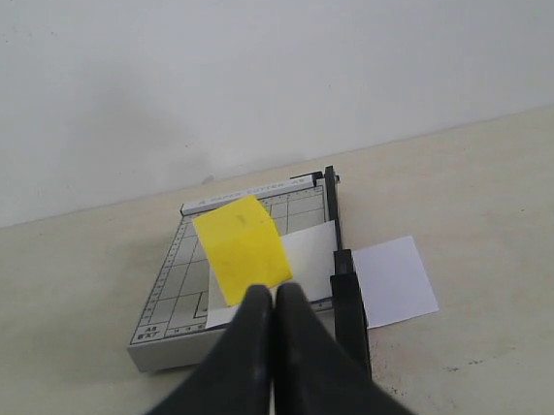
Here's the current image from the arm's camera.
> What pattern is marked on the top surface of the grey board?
It has a grid of lines forming squares or rectangles.
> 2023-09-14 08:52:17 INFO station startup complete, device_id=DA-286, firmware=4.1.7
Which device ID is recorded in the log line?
DA-286
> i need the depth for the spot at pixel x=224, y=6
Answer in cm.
59.4 centimetres.
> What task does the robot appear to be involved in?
Trimming or arranging paper
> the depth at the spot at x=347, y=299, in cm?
33.3 centimetres.
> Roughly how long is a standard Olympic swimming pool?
A standard Olympic swimming pool is 50 metres long.
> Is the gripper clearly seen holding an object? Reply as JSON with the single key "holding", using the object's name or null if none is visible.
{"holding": null}
